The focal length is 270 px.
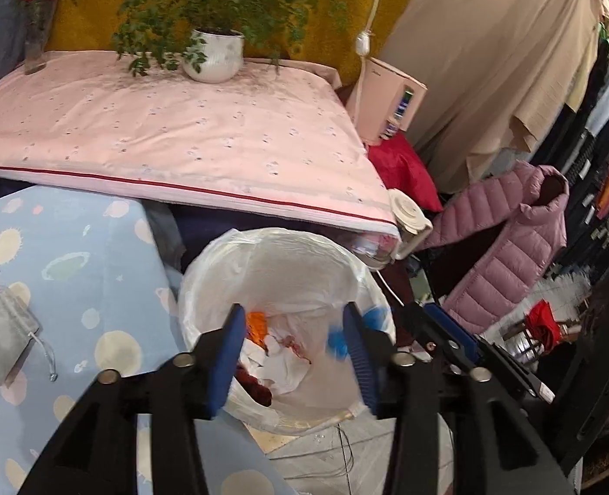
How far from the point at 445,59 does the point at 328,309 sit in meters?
0.902

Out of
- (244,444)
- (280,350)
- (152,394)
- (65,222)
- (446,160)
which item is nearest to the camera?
(152,394)

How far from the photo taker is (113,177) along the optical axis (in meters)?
0.293

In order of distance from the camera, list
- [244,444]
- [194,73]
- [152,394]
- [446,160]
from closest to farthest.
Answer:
[152,394] < [244,444] < [194,73] < [446,160]

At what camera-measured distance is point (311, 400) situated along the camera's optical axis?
346 mm

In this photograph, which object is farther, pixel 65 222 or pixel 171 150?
pixel 171 150

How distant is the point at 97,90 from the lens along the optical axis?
40.1 cm

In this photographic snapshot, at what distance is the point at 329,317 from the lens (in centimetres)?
41.2

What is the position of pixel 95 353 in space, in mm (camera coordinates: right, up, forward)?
(-205, -108, 191)

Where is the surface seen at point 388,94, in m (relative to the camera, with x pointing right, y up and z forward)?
(0.234, 0.412, 0.616)

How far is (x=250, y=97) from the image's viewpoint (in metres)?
0.563

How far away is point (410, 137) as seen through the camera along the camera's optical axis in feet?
3.379

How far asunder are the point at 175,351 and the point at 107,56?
98.5 cm

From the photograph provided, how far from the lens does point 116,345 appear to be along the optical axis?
0.675 ft

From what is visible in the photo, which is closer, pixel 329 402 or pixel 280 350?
pixel 329 402

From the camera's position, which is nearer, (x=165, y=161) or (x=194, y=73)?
(x=165, y=161)

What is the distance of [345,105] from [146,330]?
811mm

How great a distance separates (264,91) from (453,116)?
0.740 meters

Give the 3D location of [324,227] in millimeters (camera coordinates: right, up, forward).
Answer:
(34, 33, 452)

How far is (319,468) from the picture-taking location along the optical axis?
74.7 cm

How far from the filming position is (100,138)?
0.313 meters

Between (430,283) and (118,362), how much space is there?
85.7 cm

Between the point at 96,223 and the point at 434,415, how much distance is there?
385mm
